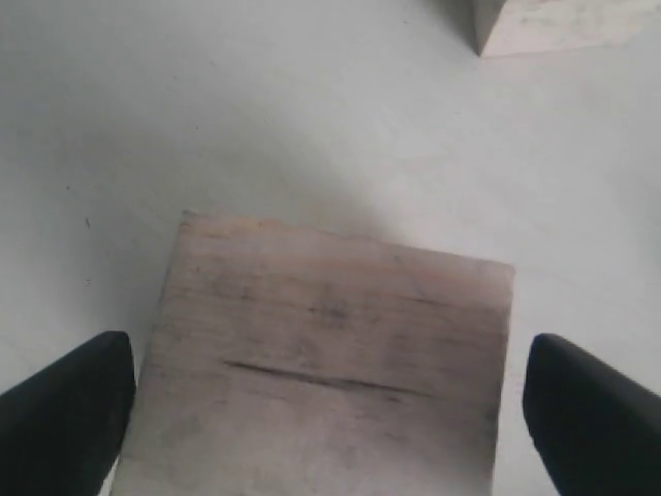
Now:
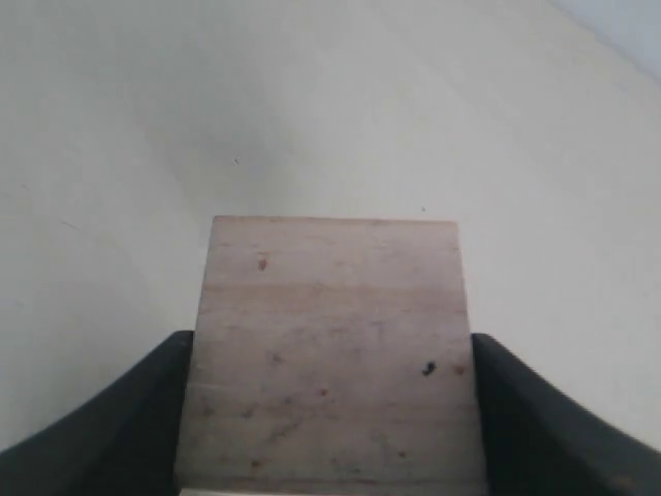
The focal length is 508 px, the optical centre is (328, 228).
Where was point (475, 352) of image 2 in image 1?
on the gripper
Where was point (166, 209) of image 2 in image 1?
out of view
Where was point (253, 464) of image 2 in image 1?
on the gripper
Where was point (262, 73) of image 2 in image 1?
out of view
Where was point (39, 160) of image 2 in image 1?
out of view
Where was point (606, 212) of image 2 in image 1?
out of view
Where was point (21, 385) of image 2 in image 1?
[121, 89]
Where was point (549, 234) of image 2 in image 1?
out of view
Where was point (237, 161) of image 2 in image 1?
out of view
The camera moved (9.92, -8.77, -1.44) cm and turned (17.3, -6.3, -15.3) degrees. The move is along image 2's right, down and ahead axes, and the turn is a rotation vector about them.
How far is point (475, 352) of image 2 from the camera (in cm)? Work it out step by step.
In image 1: it moves with the camera, so can't triangulate
Depth by eye ≈ 11.0 cm
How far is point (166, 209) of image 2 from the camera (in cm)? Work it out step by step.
In image 1: out of view, so can't triangulate
Depth by eye ≈ 30.2 cm
